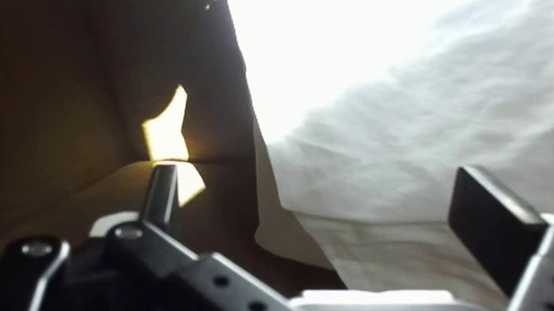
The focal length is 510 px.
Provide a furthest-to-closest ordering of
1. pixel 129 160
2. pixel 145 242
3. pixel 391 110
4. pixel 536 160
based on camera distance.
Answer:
pixel 129 160
pixel 391 110
pixel 536 160
pixel 145 242

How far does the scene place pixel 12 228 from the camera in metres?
0.90

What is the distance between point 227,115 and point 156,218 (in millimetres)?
715

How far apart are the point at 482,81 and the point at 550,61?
1.27 inches

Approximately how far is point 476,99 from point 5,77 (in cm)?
78.8

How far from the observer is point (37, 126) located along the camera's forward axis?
34.55 inches

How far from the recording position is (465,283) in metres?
0.36

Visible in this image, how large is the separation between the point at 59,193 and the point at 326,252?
2.324 ft

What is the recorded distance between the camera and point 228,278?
93 mm

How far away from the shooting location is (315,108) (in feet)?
1.10

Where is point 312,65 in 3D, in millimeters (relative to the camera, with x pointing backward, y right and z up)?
(-328, 22, 58)

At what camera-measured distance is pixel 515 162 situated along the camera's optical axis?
0.28 m

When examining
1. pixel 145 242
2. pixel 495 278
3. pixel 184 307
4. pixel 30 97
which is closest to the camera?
pixel 184 307

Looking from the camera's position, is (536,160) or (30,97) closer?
(536,160)

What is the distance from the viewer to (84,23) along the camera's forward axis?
89.5cm

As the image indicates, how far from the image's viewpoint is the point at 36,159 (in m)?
0.89

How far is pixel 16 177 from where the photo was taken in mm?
876

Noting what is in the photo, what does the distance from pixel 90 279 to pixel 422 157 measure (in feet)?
0.79

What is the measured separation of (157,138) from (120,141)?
0.300ft

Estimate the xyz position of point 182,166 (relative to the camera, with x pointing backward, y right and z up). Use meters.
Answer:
(-0.940, -0.177, -0.020)

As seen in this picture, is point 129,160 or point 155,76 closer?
point 155,76

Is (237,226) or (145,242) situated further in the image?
(237,226)

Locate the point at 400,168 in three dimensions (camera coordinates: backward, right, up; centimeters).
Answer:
(-31.9, 7.3, -0.8)
